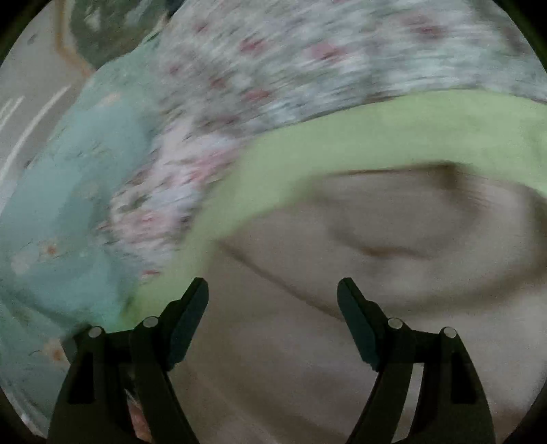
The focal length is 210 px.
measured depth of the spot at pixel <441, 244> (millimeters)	125
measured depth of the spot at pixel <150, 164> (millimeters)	424
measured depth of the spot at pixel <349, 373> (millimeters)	123
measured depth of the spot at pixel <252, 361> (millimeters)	175
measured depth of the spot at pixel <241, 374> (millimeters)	174
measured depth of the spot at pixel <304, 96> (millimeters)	297
